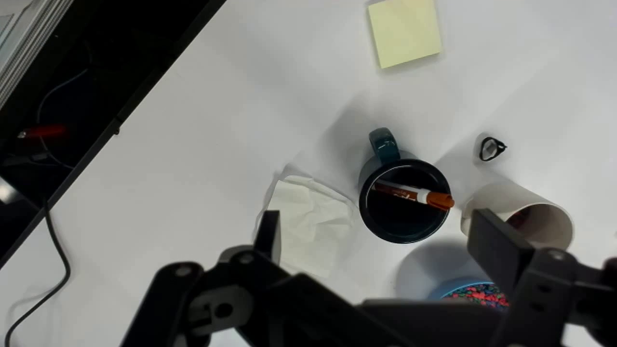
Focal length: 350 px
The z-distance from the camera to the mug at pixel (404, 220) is 17.2 in.
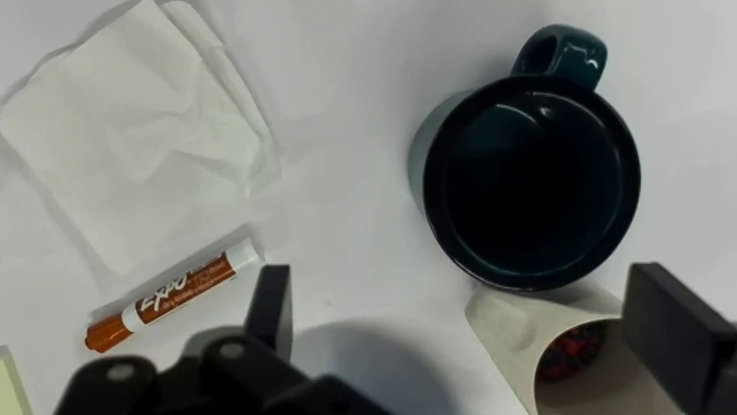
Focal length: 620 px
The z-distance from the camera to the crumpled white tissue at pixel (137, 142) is 14.3 in.
